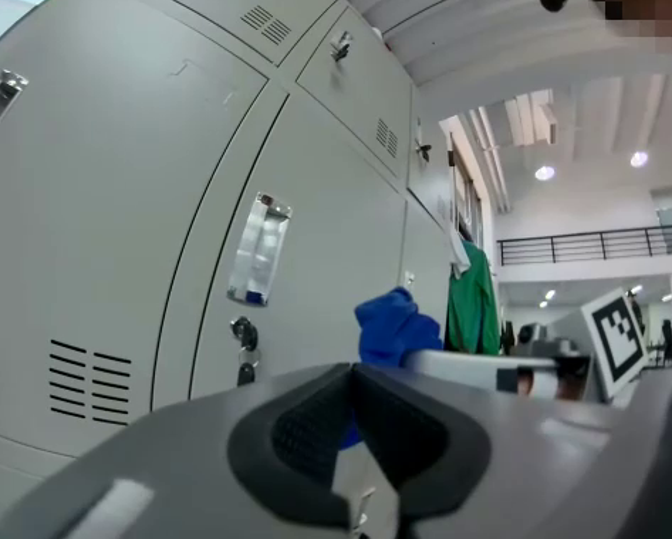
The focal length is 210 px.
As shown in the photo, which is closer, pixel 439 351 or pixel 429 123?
pixel 439 351

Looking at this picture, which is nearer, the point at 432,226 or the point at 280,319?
the point at 280,319

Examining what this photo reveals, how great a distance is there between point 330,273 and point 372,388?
0.18 meters

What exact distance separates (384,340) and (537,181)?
698.9cm

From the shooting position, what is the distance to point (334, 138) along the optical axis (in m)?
0.28

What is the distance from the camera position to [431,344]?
0.14 meters

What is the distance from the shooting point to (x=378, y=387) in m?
0.09

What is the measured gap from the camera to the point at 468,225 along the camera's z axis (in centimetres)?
352.7

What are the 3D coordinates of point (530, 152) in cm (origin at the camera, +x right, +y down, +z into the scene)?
(436.5, -258.1, 336.2)

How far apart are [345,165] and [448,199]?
48.3 centimetres

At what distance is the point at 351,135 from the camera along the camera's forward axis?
0.30 meters

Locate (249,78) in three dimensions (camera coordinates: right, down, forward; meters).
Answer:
(-0.101, -0.214, 0.183)

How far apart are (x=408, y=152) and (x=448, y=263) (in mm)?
333

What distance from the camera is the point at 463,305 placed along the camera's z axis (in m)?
1.14

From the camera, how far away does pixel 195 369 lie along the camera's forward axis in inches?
6.16

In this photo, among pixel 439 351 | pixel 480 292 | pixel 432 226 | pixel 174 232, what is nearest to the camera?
pixel 439 351

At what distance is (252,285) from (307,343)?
0.09 meters

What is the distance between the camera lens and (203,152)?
16.1cm

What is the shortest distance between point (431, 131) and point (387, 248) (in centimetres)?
50.2

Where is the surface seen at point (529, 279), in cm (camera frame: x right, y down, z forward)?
(510.9, 32.6, 449.4)

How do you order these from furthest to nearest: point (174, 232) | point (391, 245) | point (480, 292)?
1. point (480, 292)
2. point (391, 245)
3. point (174, 232)

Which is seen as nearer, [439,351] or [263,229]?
[439,351]

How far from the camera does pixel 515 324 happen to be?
17.139 ft
